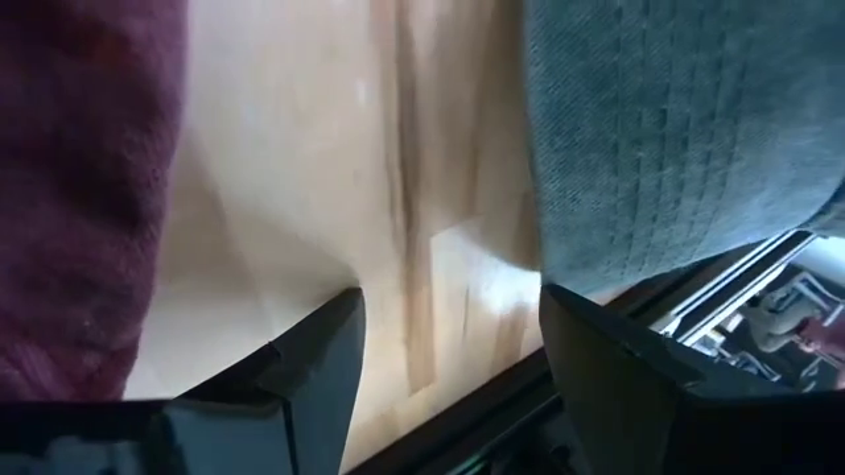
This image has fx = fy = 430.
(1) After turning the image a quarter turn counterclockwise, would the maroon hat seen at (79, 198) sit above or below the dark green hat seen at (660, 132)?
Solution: below
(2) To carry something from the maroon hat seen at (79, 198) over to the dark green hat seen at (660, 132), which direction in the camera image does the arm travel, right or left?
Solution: right
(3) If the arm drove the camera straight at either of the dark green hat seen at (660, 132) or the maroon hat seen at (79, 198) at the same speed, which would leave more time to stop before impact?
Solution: the dark green hat
